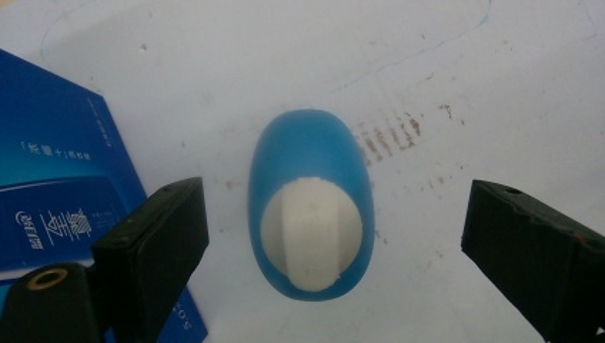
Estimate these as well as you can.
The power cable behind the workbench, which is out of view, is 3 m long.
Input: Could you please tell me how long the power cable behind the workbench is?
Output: The power cable behind the workbench is 3 m long.
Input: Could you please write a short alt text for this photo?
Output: A smooth, oval blue object with a pale round patch sits on a marked white surface between two dark gripper fingers.
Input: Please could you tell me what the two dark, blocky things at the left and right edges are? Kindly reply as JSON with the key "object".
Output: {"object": "gripper fingers"}
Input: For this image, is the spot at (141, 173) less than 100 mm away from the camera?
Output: No.
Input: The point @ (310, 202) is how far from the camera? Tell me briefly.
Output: Estimated at 96 mm.
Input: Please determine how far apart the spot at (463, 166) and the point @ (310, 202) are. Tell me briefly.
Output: Roughly 239 mm.
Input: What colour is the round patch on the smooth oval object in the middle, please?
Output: Off-white or cream
